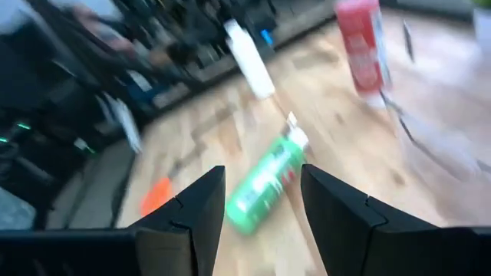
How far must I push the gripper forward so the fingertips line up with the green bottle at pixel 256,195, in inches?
6.7 inches
